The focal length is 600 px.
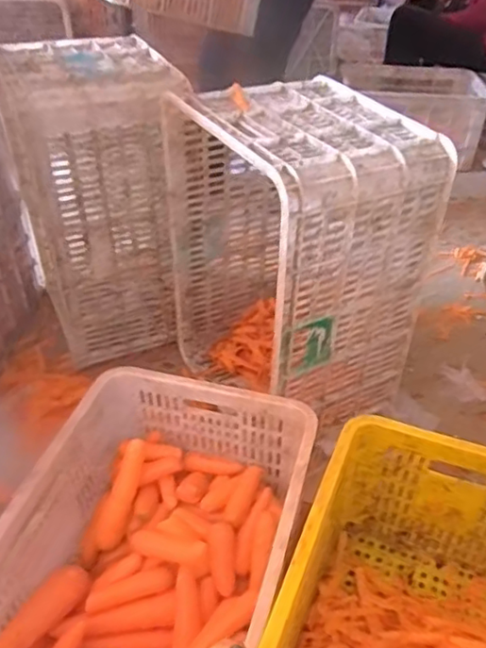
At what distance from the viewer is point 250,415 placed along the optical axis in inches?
37.46

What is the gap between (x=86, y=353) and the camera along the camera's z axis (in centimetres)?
137.0

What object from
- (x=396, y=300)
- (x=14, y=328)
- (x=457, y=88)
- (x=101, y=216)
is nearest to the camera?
(x=396, y=300)

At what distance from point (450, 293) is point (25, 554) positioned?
51.40 inches

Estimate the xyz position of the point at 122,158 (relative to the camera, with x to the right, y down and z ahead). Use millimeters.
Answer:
(-223, -303, 1159)

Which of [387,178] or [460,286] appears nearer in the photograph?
[387,178]

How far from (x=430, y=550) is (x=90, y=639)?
577 millimetres

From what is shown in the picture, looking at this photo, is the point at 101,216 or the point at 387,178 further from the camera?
the point at 101,216

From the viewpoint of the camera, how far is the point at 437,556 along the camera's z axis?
0.991 m

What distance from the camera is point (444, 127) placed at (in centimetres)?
218.7

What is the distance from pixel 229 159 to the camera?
1213 mm

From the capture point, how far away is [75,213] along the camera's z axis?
117.6 cm

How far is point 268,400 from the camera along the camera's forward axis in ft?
3.027

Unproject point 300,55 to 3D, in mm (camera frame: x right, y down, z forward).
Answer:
(207, -944, 2208)

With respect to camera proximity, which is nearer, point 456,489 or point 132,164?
point 456,489

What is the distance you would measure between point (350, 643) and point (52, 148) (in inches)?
37.34

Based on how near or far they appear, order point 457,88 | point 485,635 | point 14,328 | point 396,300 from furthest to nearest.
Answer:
point 457,88, point 14,328, point 396,300, point 485,635

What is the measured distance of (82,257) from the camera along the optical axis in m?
1.241

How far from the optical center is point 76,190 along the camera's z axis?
1161 millimetres

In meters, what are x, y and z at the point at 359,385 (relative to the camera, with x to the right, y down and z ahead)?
(0.229, 0.121, 1.158)

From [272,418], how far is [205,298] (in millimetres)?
501

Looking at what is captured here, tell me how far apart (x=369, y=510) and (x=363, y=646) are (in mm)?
223

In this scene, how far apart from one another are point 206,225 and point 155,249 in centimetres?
12.2
